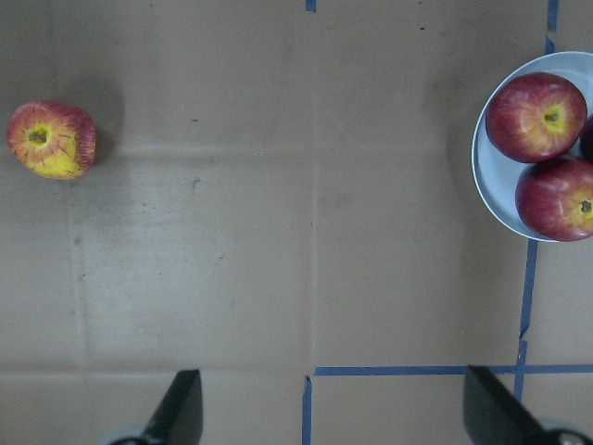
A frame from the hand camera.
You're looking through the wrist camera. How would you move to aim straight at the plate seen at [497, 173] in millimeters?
right 189, then up 76

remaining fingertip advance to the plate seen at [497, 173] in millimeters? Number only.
289

